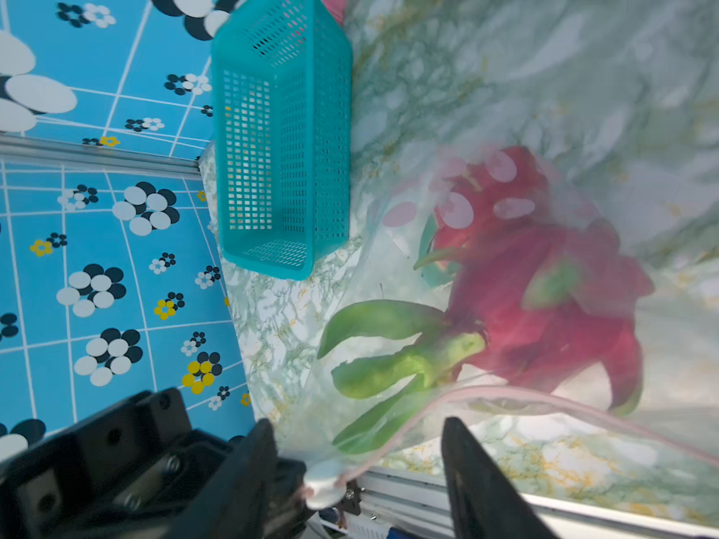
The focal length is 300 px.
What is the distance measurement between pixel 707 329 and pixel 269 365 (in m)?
0.618

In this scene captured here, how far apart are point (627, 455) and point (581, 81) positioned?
1.020 ft

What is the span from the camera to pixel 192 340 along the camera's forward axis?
0.750m

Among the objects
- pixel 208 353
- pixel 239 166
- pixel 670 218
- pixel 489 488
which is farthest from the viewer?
pixel 208 353

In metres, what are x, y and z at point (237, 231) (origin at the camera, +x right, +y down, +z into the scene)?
(-0.216, -0.064, 0.526)

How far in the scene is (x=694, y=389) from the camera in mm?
246

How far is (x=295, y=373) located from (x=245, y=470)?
1.729ft

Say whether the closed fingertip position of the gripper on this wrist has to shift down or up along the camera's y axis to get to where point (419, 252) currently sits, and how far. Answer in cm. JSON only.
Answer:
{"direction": "up", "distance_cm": 6.9}

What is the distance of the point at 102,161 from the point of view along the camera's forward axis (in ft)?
2.244

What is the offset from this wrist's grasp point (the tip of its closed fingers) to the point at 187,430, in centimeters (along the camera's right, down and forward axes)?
(-8.9, 3.0, 6.1)

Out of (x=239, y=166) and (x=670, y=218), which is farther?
(x=239, y=166)

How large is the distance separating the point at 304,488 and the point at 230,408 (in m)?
0.779

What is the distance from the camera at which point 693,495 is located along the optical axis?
253 millimetres

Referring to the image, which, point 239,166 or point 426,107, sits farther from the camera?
point 239,166

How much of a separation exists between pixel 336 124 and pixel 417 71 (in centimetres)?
11.6

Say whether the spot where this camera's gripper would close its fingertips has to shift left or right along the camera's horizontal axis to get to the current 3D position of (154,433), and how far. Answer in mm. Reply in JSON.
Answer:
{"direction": "left", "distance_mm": 97}

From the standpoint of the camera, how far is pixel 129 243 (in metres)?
0.697

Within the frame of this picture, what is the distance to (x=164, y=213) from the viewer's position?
0.762 metres

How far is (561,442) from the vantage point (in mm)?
308

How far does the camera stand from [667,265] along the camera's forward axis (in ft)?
0.811

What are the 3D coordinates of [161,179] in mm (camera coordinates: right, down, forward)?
(-522, -221, 772)

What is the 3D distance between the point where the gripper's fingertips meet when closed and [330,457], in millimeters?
40

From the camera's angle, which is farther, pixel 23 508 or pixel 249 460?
pixel 23 508

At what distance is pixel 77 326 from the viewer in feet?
1.989

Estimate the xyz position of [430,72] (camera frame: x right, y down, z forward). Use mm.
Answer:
(82, -215, 350)

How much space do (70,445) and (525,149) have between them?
0.376 meters

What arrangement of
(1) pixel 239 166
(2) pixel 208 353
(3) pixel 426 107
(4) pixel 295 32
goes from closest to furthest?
1. (3) pixel 426 107
2. (4) pixel 295 32
3. (1) pixel 239 166
4. (2) pixel 208 353
